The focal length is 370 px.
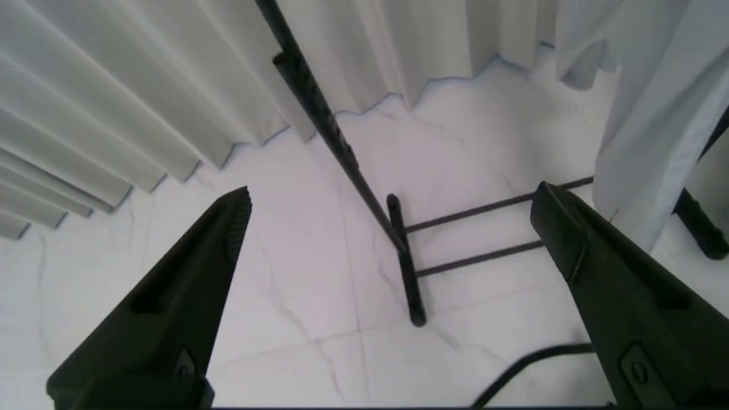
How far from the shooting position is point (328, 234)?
1196 mm

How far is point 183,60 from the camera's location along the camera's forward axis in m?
1.092

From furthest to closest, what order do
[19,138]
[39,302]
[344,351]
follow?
1. [39,302]
2. [19,138]
3. [344,351]

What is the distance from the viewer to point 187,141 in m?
1.293

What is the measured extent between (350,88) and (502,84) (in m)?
0.523

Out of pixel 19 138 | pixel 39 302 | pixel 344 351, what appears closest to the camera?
pixel 344 351

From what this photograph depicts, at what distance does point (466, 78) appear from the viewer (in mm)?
1307

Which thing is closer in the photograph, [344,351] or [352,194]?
[344,351]

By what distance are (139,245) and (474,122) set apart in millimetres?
1325

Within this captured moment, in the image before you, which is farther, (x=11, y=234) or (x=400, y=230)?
(x=11, y=234)

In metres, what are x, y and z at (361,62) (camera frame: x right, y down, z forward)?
(-0.005, -0.468, 1.210)

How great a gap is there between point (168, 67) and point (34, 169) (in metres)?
0.675

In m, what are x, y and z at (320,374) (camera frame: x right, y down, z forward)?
(-0.117, 0.468, 1.001)

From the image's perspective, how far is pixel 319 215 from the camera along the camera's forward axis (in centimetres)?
123.8

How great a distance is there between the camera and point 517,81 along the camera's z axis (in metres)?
1.244

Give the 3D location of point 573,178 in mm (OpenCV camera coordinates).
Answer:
(596, -72, 1035)

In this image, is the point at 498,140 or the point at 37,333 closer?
the point at 498,140

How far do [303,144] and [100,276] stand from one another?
937 mm

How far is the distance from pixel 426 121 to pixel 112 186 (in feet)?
4.204

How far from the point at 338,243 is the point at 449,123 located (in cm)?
54.8

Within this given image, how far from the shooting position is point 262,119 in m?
1.367

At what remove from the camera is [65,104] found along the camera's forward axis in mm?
1121

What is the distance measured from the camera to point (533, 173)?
1078 millimetres
